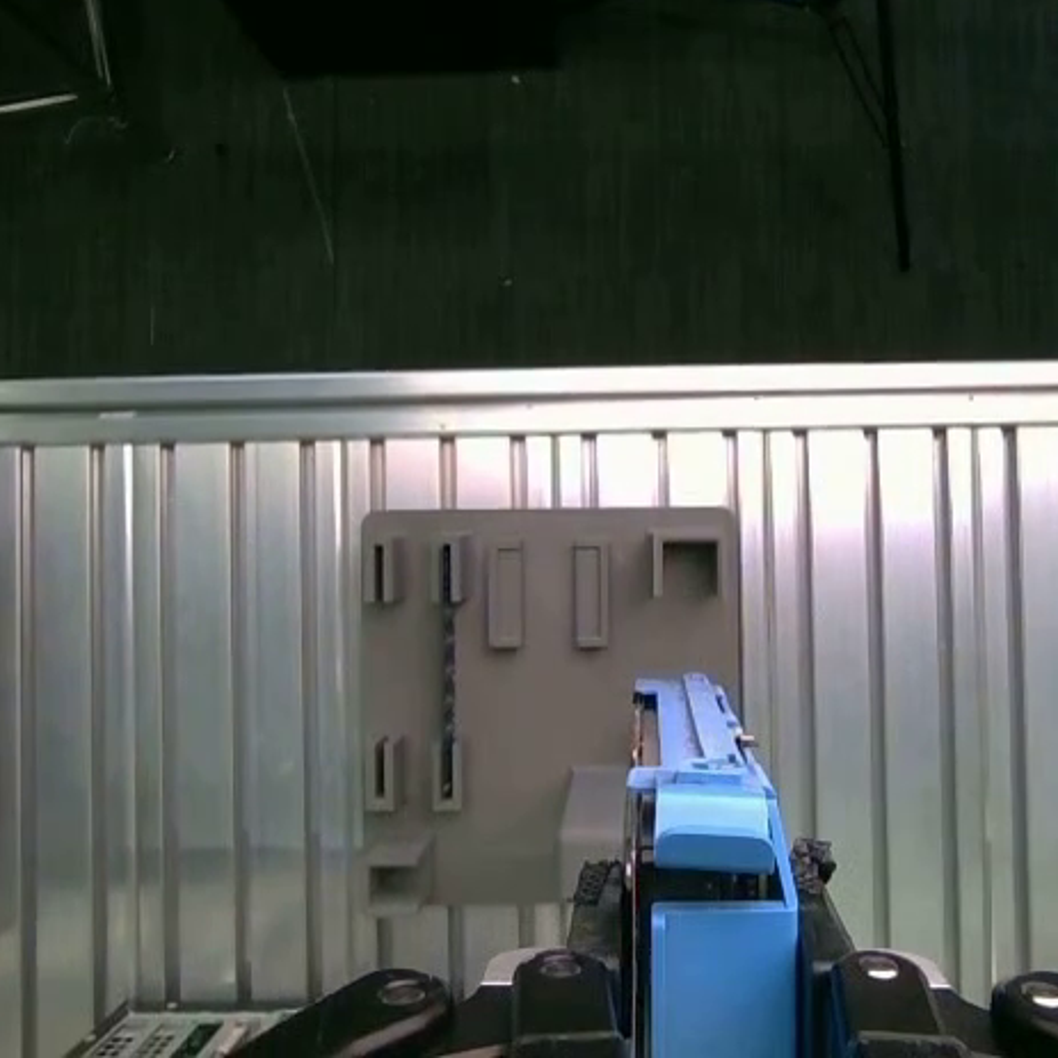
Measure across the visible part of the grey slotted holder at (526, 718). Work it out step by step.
Physical span: about 21.3 cm
Edge pixels: (548, 509), (551, 902)
Span in the image = sqrt((551 - 548)^2 + (902 - 509)^2) = 393 px
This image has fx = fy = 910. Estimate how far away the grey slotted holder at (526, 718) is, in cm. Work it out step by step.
Depth = focal length * physical span / span in the image = 910 * 21.3 / 393 = 49.3 cm
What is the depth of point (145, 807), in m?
0.50
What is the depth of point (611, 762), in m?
0.49
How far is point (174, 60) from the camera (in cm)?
129.9
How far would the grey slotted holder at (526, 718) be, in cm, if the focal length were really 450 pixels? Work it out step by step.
Depth = focal length * physical span / span in the image = 450 * 21.3 / 393 = 24.4 cm
